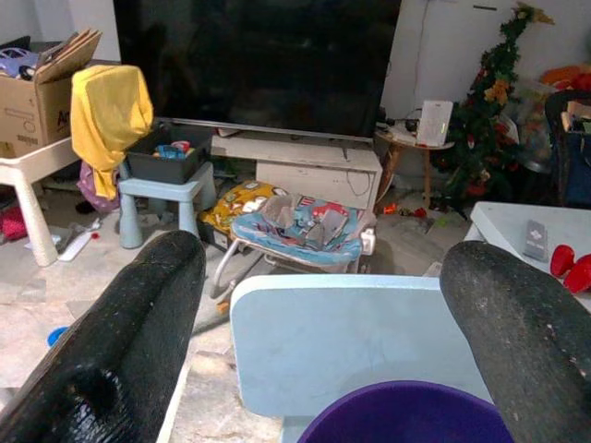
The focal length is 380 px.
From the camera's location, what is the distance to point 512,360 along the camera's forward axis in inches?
2.81

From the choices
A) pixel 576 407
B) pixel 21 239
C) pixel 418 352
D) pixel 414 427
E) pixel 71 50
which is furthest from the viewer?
pixel 21 239

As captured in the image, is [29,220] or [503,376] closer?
[503,376]

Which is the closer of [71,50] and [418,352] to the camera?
[418,352]

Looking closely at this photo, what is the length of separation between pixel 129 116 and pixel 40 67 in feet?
0.93

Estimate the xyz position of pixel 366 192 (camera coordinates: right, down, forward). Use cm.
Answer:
(30.2, -14.7, 167.5)

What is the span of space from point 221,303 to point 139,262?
1.16 m

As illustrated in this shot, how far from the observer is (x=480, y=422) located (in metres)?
0.35

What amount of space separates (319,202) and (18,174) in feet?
3.21

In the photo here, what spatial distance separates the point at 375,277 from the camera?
0.43 metres

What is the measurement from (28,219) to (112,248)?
0.938ft

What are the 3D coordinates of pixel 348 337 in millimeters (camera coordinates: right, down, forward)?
(58, 130, 434)

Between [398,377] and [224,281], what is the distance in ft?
2.91

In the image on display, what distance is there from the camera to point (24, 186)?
3.704 feet

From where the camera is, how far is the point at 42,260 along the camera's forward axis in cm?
125.3

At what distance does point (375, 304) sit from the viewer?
1.366 feet

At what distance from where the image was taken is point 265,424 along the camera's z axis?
2.954ft

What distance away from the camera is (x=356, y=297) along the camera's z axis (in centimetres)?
41.2

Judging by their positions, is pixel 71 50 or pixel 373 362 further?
pixel 71 50

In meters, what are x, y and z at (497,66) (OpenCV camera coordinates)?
(0.862, -0.691, 1.609)

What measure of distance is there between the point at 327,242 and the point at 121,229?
2.469 feet

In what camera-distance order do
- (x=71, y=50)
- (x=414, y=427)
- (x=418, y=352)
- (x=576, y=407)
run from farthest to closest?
(x=71, y=50) → (x=418, y=352) → (x=414, y=427) → (x=576, y=407)

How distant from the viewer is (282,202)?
1.37 metres
